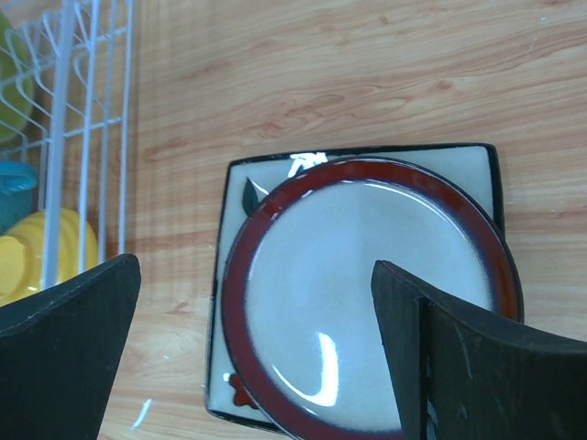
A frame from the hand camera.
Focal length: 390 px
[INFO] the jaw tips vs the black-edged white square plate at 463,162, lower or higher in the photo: lower
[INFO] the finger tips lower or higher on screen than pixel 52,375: higher
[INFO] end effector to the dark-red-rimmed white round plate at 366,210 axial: 108 mm
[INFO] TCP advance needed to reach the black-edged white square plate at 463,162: 124 mm
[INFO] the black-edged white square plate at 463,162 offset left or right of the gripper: 142 mm to the right
